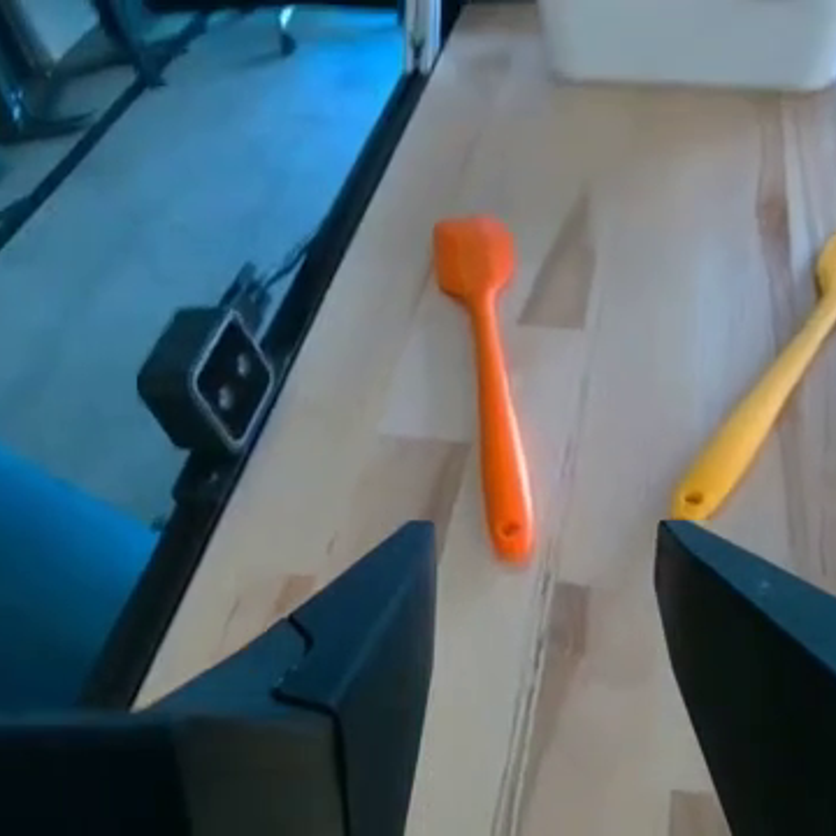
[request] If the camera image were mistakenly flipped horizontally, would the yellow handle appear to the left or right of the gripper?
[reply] left
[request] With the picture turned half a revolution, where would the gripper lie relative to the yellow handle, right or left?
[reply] right
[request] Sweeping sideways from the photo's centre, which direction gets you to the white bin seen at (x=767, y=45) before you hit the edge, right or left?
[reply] right
